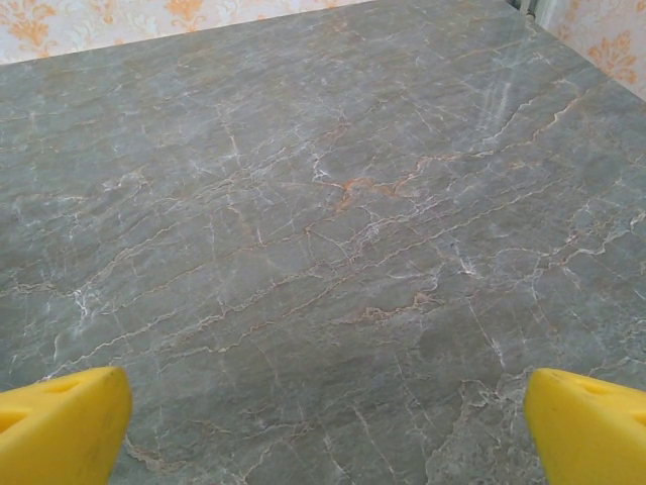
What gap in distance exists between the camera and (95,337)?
179 mm

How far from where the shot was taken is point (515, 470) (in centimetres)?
13.4

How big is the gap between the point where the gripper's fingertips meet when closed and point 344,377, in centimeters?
6.9

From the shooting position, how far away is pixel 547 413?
0.086 m

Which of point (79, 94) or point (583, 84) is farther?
point (79, 94)

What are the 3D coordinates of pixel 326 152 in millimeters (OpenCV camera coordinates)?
(0, -55, 251)

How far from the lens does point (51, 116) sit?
0.305m

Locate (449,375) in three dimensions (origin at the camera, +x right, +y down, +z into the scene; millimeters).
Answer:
(49, 54, 156)

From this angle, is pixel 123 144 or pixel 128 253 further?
pixel 123 144

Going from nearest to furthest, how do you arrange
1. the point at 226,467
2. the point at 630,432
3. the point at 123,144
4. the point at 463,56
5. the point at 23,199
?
the point at 630,432
the point at 226,467
the point at 23,199
the point at 123,144
the point at 463,56

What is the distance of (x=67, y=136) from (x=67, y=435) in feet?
0.912

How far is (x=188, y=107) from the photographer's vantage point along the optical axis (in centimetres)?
29.8

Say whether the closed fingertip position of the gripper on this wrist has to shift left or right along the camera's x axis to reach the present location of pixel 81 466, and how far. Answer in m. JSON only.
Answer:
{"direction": "left", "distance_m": 0.049}

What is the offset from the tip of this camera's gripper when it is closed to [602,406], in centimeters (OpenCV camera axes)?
(5.0, -0.5, -2.2)

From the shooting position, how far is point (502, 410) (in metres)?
0.146

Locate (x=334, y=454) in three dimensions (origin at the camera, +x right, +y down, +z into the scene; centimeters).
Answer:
(0.3, 7.7, 14.1)

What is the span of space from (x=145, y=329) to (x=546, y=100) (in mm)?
285

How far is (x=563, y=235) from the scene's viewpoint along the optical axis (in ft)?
0.640

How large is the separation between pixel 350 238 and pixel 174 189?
0.378 feet

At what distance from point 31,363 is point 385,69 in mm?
294

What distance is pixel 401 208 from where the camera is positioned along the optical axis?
0.705 feet

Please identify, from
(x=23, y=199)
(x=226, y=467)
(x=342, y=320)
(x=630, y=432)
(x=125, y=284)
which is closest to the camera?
(x=630, y=432)

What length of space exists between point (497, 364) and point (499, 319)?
0.020 meters

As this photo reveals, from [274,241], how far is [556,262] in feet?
0.454

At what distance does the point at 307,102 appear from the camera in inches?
11.41

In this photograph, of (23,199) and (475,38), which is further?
(475,38)

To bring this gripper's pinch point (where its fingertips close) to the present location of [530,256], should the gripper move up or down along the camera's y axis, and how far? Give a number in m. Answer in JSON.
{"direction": "up", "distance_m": 0.027}
